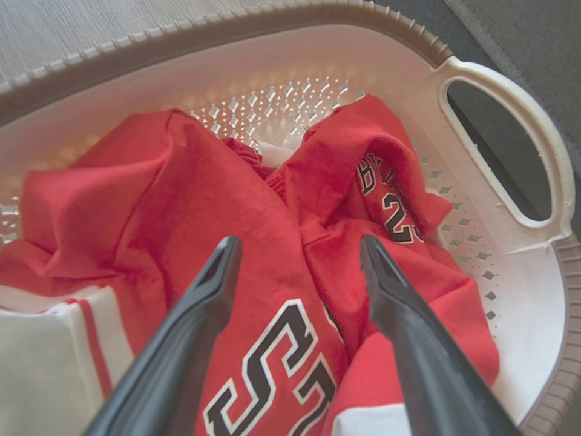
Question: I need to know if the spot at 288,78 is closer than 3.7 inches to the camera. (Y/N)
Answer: N

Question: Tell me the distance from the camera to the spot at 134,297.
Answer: 5.5 inches

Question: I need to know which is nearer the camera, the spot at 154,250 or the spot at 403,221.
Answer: The spot at 154,250

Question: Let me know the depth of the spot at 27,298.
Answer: 4.7 inches

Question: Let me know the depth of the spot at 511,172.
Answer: 10.8 inches

